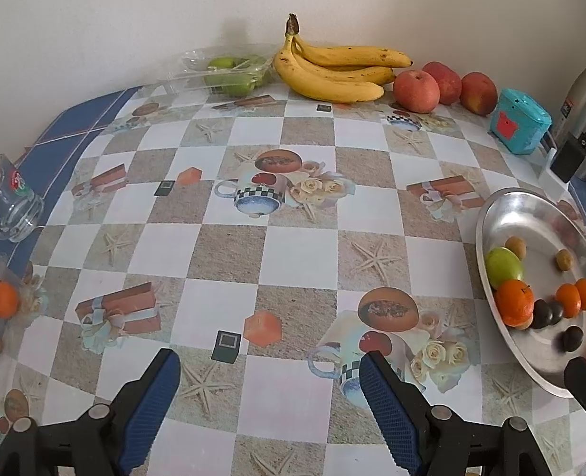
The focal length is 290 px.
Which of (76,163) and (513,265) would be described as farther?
(76,163)

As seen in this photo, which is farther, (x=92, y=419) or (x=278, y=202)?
(x=278, y=202)

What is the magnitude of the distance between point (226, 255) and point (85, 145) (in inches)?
14.99

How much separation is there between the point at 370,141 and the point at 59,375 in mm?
439

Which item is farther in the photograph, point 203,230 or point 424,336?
point 203,230

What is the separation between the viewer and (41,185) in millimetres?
355

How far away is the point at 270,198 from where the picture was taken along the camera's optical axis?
0.985 feet

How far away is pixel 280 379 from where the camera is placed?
19.8 centimetres

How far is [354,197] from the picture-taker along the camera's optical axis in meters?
0.298

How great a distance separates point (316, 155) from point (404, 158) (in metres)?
0.109

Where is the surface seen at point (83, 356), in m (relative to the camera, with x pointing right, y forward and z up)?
(-0.194, 0.203, -0.105)

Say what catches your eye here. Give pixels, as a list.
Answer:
- glass mug (8, 205)

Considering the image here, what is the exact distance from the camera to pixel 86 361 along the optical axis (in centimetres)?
20.1

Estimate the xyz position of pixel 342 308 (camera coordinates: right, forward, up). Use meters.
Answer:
(0.041, 0.231, -0.057)

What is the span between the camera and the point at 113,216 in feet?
0.975

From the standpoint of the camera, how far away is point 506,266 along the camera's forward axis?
21.3 centimetres

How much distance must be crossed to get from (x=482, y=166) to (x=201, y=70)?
491 mm

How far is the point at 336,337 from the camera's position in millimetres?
216
